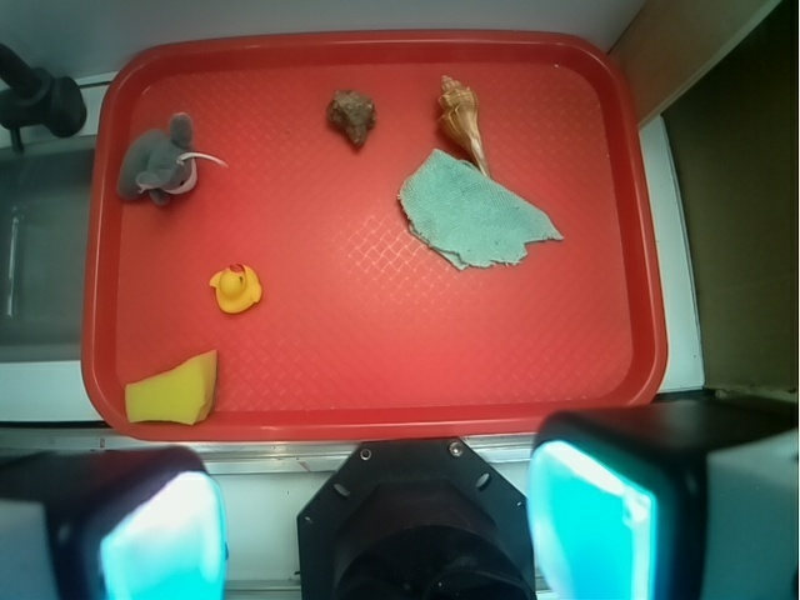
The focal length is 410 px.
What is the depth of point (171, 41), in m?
0.308
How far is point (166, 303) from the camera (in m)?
0.291
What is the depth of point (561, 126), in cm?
30.5
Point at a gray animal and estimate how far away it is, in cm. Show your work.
Location: (156, 161)
Edge pixels: (140, 137), (182, 193)
Span in the image = √((182 - 140)² + (193 - 137)²) = 70 px
Physical span ≈ 5.0 cm
Distance from the camera = focal length × physical span / span in the image = 410 × 5.0 / 70 = 29.3 cm
